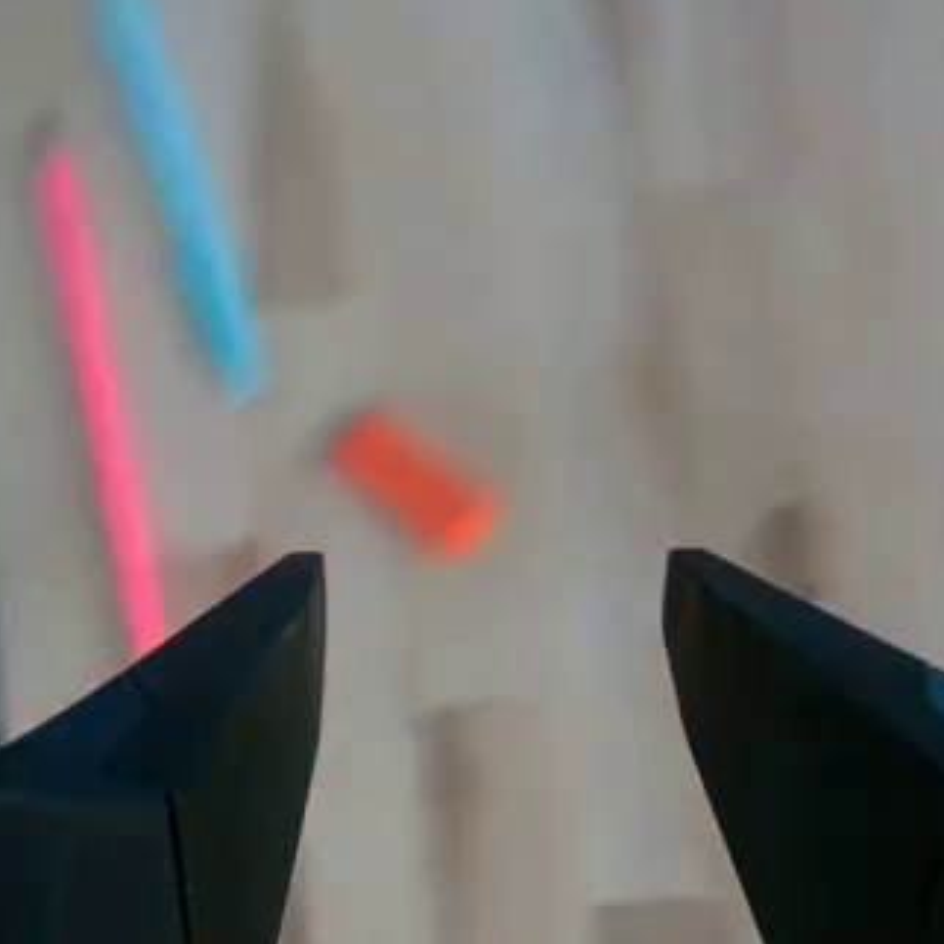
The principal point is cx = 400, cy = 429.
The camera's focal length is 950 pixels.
Position of the orange-red eraser w.r.t. the fingertips, camera axes x right, y up, z backward, in millimeters.

(-12, 3, -173)

